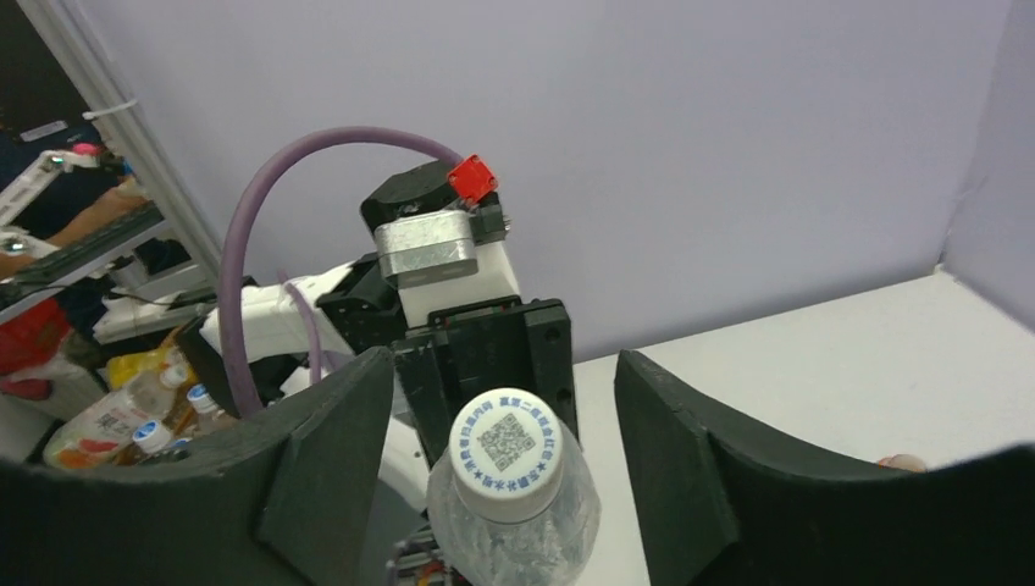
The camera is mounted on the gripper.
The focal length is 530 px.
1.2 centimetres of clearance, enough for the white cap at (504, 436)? Nope
